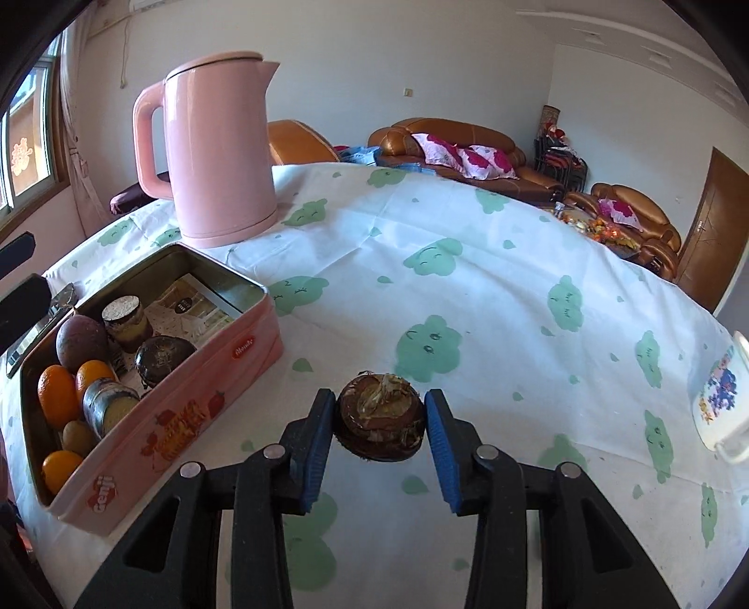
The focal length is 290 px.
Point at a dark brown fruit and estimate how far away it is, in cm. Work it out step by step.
Location: (380, 415)
Opposite edges: (335, 411), (425, 422)
Apparent span = sqrt((425 - 335)**2 + (422 - 411)**2) = 91 px
True span ~ 3.6 cm
Distance = focal length * true span / apparent span = 290 * 3.6 / 91 = 11.5 cm
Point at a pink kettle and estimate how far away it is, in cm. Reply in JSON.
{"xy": [227, 180], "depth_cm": 25.6}
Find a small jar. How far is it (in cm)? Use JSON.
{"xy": [136, 328], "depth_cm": 16.3}
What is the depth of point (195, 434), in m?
0.131
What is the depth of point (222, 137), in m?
0.222
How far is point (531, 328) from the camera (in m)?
0.217
